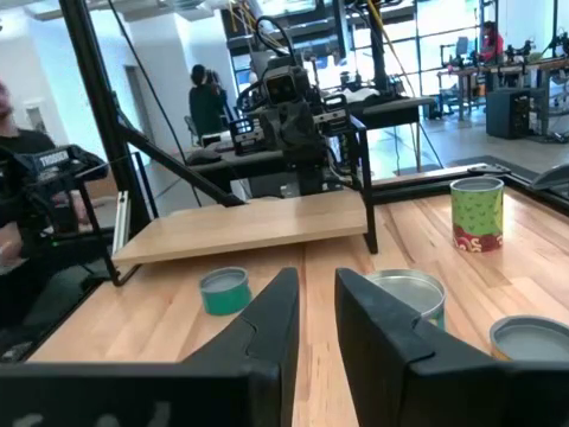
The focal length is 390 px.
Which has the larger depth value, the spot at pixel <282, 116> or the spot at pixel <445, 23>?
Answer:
the spot at pixel <445, 23>
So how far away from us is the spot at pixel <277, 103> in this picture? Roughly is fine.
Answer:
23 inches
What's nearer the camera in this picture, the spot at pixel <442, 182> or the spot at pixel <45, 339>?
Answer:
the spot at pixel <45, 339>
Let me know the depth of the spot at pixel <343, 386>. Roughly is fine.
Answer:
13 inches
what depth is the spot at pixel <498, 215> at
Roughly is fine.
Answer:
20 inches
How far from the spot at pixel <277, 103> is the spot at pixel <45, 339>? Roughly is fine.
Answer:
18 inches
